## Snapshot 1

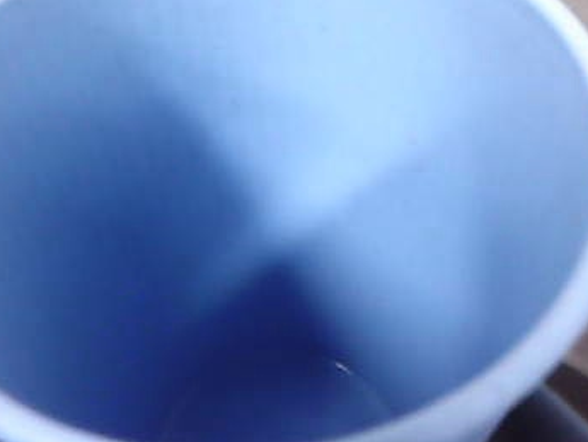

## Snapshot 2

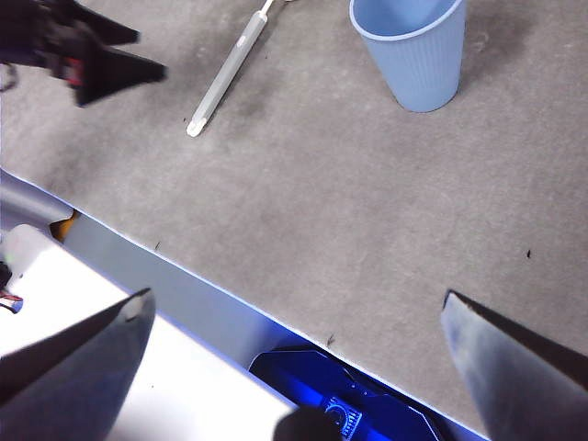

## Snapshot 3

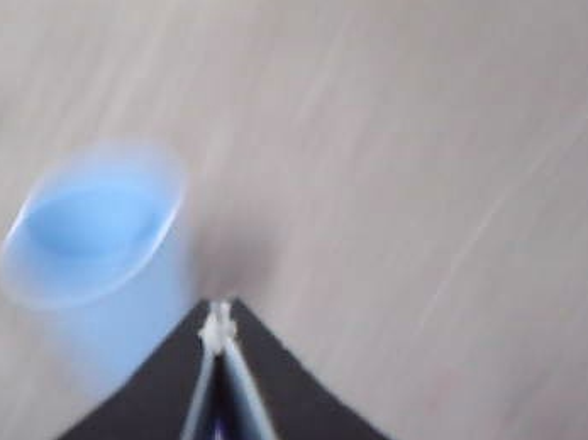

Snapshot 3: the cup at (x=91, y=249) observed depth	40 cm.
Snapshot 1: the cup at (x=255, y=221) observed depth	14 cm.
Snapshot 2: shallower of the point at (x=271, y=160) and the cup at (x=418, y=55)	The cup at (x=418, y=55).
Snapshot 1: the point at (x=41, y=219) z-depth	11 cm.
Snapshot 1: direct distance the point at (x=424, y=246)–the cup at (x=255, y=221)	3 cm.
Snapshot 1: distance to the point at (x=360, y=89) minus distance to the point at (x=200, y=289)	-3 cm.
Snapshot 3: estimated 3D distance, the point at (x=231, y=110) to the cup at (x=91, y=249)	21 cm.
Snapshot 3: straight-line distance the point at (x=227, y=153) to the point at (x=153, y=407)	45 cm.
